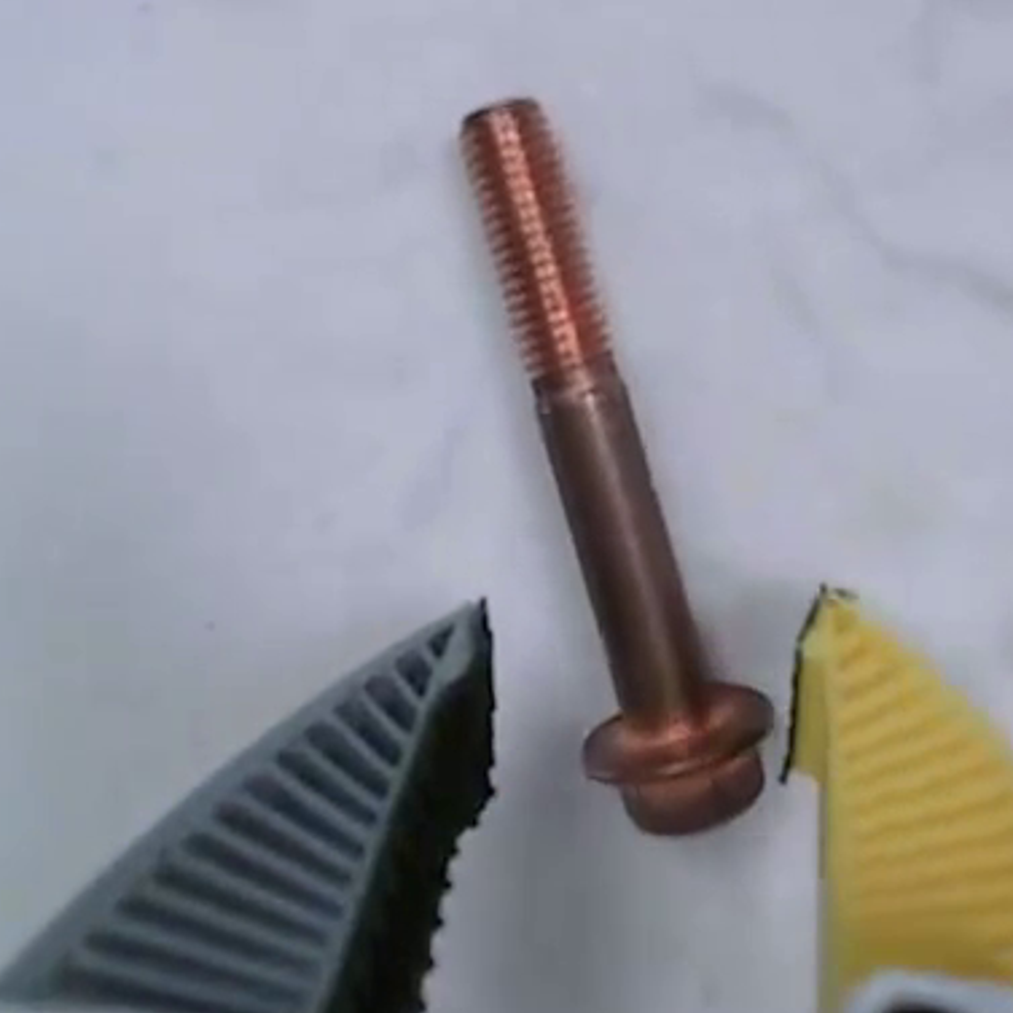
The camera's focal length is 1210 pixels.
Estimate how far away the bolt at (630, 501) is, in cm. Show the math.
Physical size ≈ 7.2 cm
Edges: (561, 158), (697, 832)
Apparent size = √((697 − 561)² + (832 − 158)²) = 688 px
Depth = focal length × physical size ÷ apparent size = 1210 × 7.2 ÷ 688 = 12.7 cm
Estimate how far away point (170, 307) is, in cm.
14.2
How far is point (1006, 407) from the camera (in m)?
0.127
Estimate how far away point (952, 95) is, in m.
0.122
